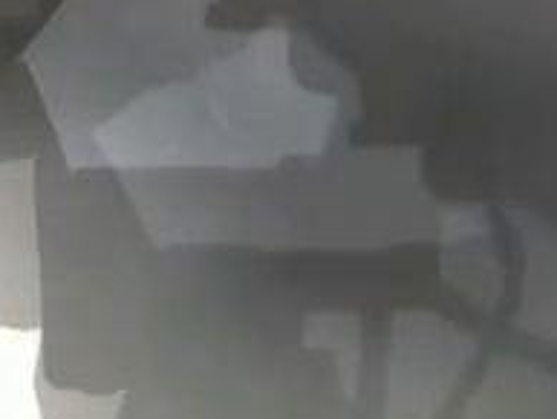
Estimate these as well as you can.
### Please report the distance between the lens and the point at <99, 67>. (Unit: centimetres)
19.9

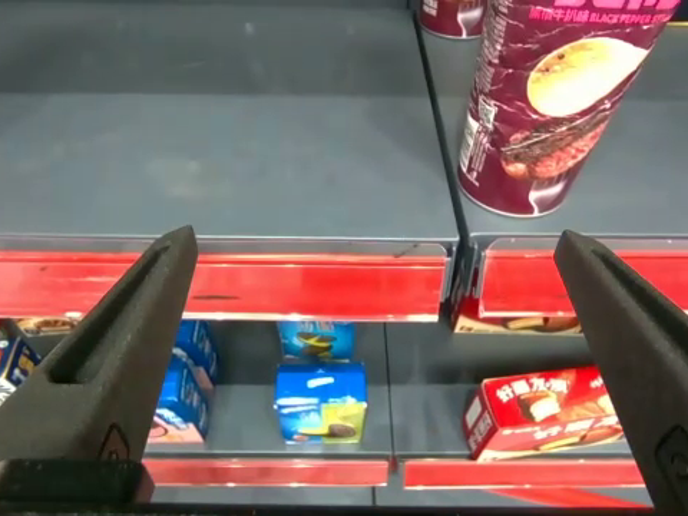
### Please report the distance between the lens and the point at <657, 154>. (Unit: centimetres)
29.4

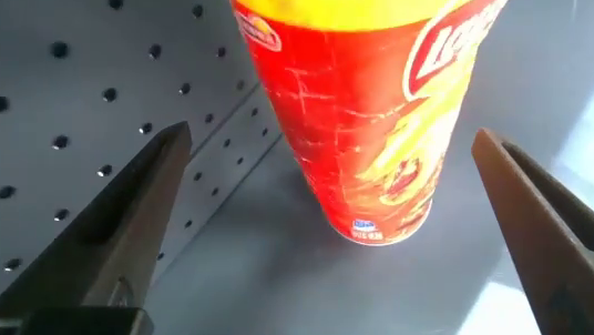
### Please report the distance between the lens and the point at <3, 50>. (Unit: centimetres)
10.4

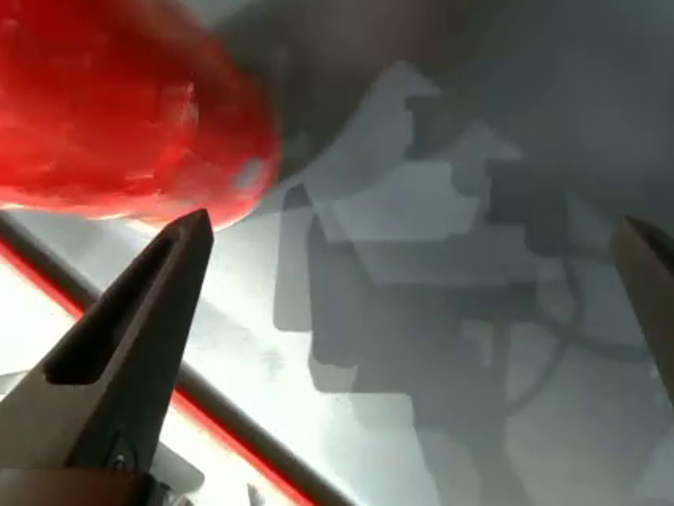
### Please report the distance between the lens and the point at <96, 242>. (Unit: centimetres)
20.5

